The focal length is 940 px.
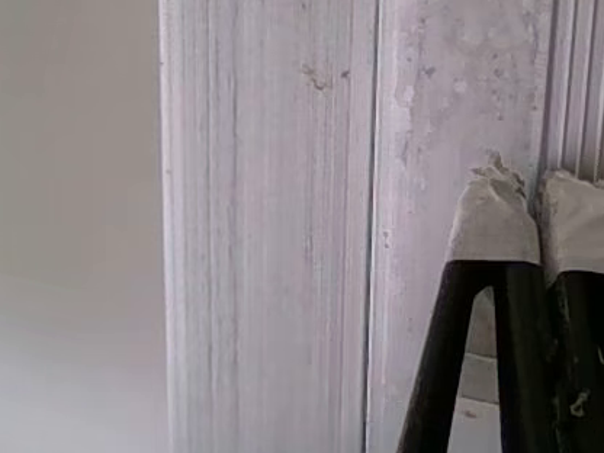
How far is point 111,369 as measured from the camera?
1.459 feet

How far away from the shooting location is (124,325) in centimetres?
43.4

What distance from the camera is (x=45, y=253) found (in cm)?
44.1

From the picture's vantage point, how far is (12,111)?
1.397 feet
